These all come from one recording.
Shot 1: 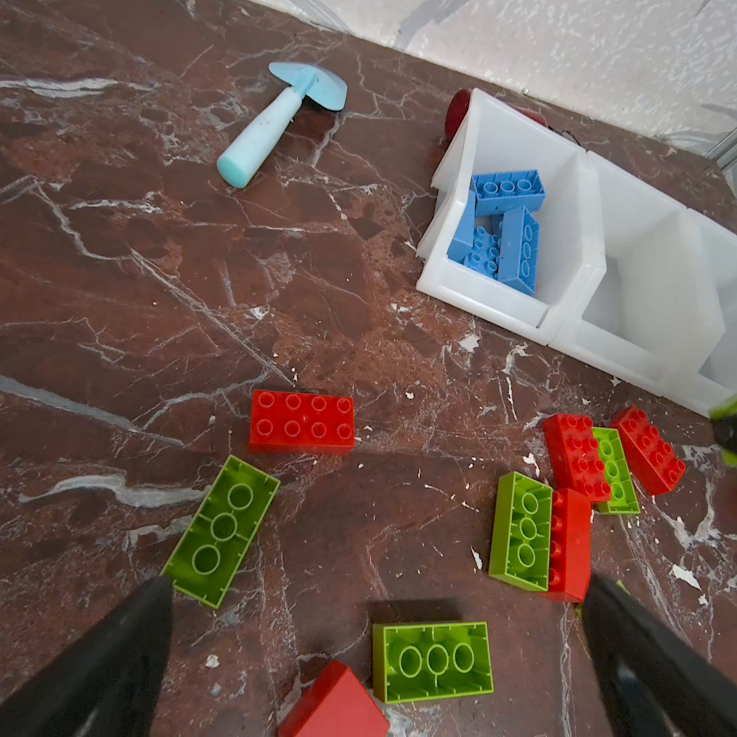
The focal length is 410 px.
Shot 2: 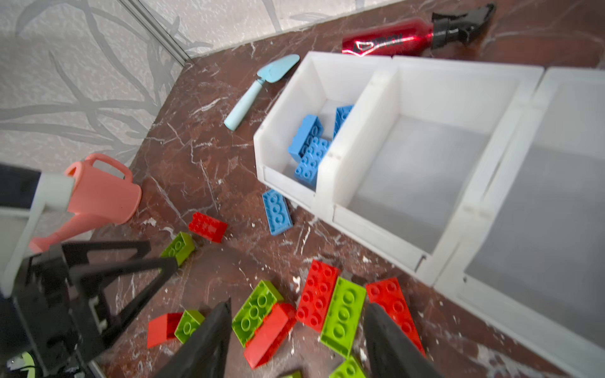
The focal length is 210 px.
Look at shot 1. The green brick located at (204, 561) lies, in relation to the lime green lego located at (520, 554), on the left side of it in the image.
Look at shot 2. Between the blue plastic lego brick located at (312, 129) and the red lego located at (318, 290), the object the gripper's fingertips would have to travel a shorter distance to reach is the red lego.
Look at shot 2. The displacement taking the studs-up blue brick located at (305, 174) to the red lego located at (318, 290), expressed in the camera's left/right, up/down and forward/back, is 1.1cm right, 12.6cm down and 5.9cm back.
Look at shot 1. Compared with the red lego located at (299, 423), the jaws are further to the right in the image.
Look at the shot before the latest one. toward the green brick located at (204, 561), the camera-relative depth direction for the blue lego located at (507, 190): closer
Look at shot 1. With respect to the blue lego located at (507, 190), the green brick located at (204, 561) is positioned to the left in the frame.
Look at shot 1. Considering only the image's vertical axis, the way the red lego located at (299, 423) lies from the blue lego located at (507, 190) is down.
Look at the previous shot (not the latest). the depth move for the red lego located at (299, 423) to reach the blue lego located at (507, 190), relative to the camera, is farther
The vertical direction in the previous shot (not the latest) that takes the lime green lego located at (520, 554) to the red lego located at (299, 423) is up.
